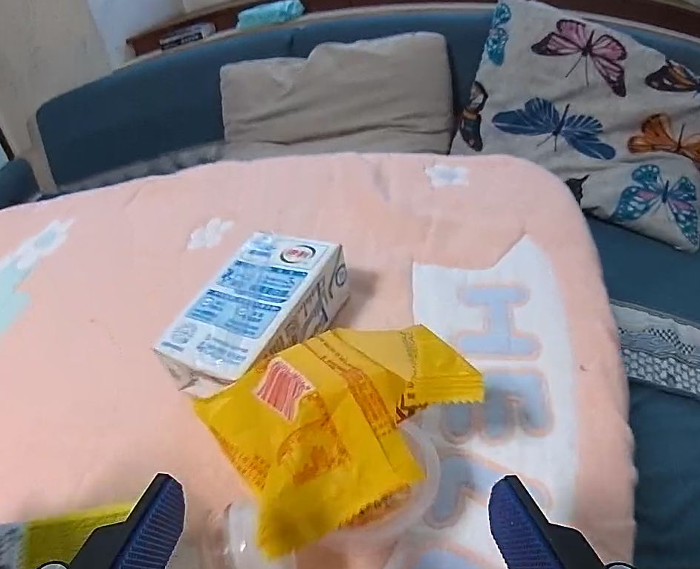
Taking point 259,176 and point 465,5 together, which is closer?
point 259,176

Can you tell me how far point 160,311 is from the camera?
318 millimetres

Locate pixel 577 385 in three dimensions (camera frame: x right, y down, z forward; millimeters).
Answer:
(121, 49, 218)

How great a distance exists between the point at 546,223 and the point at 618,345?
0.120m

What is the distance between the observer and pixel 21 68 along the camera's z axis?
1.352 metres

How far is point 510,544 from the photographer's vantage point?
0.094 metres

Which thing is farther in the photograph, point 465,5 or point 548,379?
point 465,5

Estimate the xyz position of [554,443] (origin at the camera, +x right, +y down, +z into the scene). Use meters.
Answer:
(0.100, 0.073, 0.196)

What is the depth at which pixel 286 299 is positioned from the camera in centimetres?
23.8

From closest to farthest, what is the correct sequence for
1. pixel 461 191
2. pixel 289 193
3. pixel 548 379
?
pixel 548 379
pixel 461 191
pixel 289 193

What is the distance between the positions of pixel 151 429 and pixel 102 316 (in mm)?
135

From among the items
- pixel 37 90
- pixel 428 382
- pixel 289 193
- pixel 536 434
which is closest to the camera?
pixel 428 382

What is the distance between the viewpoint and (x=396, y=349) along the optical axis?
180 millimetres

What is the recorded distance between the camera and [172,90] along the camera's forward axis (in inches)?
46.89

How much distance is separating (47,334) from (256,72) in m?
0.949

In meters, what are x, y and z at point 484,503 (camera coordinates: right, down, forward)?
(0.061, 0.095, 0.181)

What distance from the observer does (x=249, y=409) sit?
18.0cm

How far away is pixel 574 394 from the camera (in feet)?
0.700

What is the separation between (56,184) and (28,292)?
139.9 centimetres

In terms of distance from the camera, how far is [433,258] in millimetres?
311

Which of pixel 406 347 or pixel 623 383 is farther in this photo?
pixel 623 383

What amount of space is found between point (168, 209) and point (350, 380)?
347mm

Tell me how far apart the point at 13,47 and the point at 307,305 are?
6.417 ft
